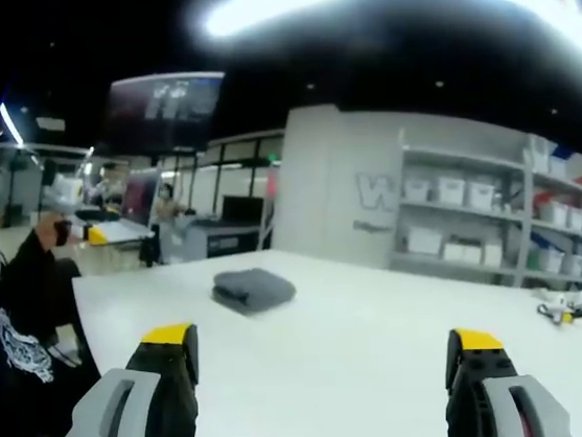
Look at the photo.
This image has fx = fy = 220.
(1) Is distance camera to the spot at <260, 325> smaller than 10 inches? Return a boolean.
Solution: False
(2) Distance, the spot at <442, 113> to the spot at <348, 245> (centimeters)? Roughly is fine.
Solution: Around 273 centimeters
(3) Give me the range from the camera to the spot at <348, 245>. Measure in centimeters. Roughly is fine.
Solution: Around 347 centimeters
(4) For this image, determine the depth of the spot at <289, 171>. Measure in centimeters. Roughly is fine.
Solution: Around 389 centimeters
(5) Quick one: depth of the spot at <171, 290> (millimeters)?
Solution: Around 578 millimeters
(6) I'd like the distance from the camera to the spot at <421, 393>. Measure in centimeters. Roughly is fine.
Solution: Around 22 centimeters
